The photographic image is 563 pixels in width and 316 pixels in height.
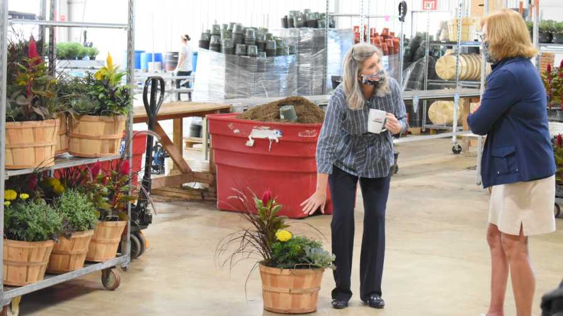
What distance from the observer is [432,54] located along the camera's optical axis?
12266mm

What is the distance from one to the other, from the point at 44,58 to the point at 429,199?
4.22 meters

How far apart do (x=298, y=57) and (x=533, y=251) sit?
456 centimetres

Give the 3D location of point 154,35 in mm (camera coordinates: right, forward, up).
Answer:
(-3713, 23016, 3602)

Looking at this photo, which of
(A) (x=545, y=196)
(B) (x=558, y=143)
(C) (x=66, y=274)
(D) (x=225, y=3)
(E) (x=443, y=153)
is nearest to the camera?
(A) (x=545, y=196)

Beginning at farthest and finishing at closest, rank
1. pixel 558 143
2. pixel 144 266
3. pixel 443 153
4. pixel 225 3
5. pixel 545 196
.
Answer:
pixel 225 3, pixel 443 153, pixel 558 143, pixel 144 266, pixel 545 196

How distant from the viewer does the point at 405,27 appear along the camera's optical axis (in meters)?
16.5

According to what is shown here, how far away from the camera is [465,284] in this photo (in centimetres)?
451

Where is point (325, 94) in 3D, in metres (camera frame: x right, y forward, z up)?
(0.52, 9.30, 0.76)

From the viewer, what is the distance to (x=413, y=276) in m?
4.67

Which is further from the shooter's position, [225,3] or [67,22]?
[225,3]

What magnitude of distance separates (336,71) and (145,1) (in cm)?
1462

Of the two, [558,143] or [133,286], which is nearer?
[133,286]

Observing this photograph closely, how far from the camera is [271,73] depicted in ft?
29.1

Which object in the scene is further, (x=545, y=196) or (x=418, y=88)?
(x=418, y=88)

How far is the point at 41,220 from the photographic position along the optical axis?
369 cm

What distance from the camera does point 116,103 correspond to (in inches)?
161

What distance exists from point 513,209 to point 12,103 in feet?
7.49

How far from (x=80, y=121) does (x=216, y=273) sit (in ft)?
4.13

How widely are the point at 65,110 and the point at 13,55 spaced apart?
0.39 metres

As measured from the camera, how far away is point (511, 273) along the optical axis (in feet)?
11.3

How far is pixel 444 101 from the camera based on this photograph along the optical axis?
440 inches

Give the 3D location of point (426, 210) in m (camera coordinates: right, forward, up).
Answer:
(1.26, 6.80, -0.46)
